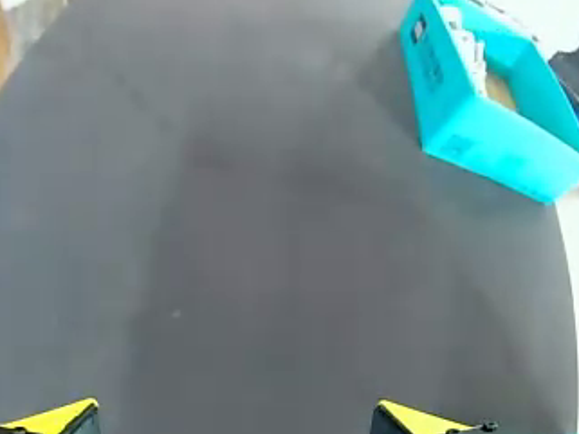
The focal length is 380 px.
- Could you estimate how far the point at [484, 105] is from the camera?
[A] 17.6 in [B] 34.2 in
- [A] 17.6 in
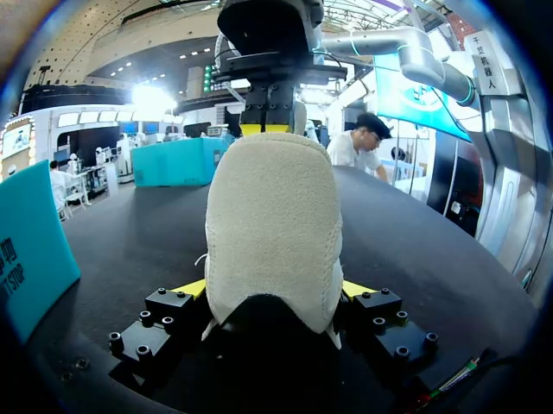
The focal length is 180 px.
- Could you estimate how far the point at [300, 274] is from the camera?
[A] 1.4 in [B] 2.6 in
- [B] 2.6 in
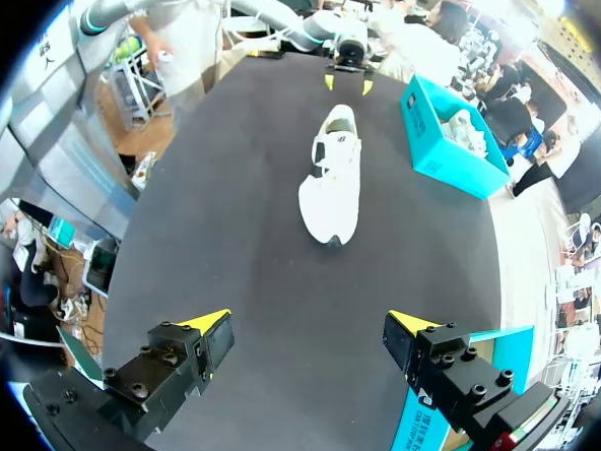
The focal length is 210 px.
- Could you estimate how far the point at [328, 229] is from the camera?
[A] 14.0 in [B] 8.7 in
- [A] 14.0 in
